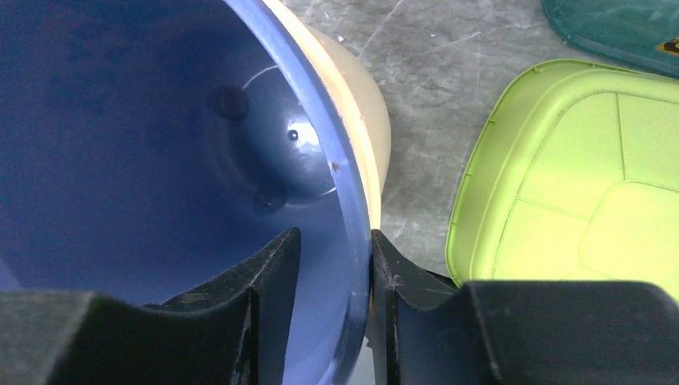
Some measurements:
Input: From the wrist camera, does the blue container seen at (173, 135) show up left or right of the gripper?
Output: left
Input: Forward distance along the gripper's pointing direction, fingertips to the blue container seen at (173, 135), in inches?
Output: 4.1 in
